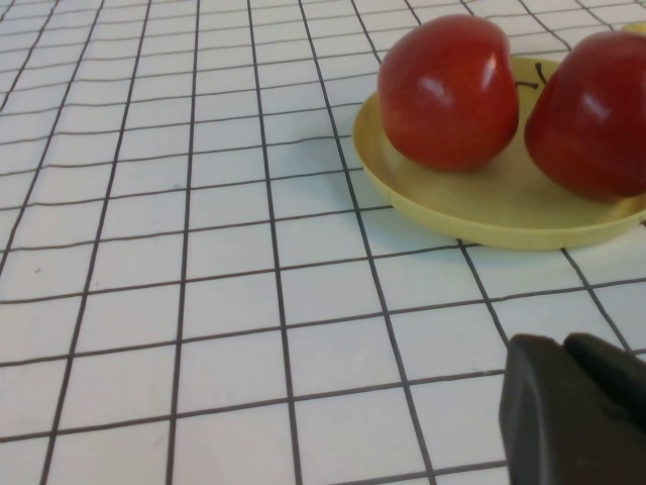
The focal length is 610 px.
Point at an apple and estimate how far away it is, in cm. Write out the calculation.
Location: (448, 91)
Edges: (379, 102), (514, 86)
Apparent span = sqrt((514 - 379)^2 + (102 - 86)^2) = 136 px
Real span: about 7.1 cm
Depth = focal length * real span / apparent span = 610 * 7.1 / 136 = 31.8 cm
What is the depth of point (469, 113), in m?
0.309
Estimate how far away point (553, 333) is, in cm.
26.8
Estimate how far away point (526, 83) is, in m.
0.407
